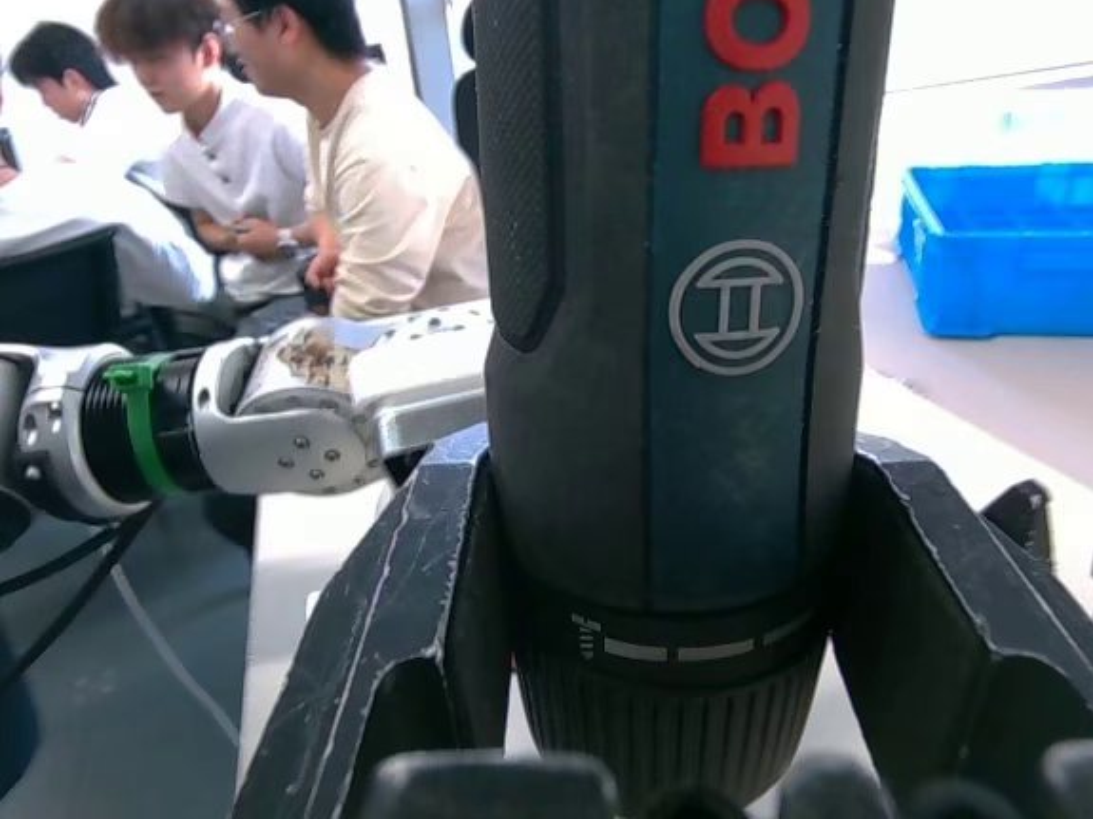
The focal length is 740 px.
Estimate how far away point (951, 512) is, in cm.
6.7
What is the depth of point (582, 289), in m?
0.06
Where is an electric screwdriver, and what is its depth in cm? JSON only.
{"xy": [681, 63], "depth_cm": 5.5}
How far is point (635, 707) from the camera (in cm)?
7.6
